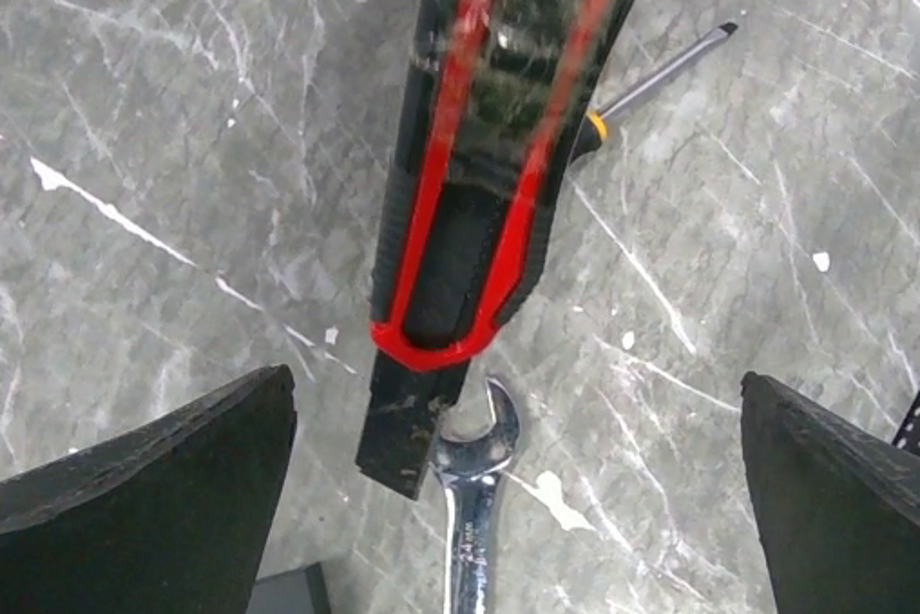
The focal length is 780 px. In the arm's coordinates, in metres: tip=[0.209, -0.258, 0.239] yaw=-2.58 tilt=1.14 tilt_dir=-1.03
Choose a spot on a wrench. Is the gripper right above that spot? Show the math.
Wrench: at (471, 462)
Spot straight below the gripper: (511, 453)
Gap right in the picture ≈ -0.018 m
Gap up in the picture ≈ -0.004 m
Picture right, in the arm's axes = (cos(yaw), sin(yaw)) = (cos(-2.58), sin(-2.58)) = (-0.846, -0.533)
Picture up, in the arm's axes = (-sin(yaw), cos(yaw)) = (0.533, -0.846)
Move = gap right × picture right + gap up × picture up = -0.018 × (-0.846, -0.533) + (-0.004) × (0.533, -0.846) = (0.013, 0.013) m
New position = tip + move = (0.209, -0.258) + (0.013, 0.013) = (0.222, -0.245) m
Length of the move = √(0.013² + 0.013²) = 0.018 m
Lined up (within 0.02 m)? 0.018 < 0.02, so yes
